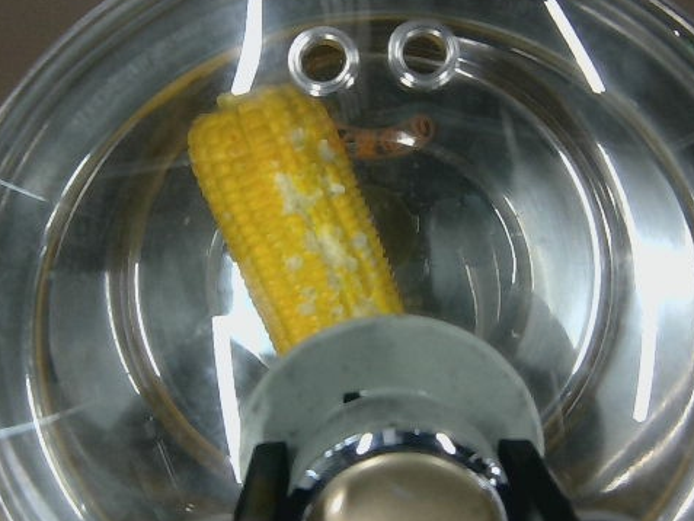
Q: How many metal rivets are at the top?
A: Two rivets.
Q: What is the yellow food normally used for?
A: It is corn, which is normally eaten.
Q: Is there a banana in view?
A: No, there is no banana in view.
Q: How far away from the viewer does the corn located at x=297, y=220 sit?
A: About 22.0 centimetres
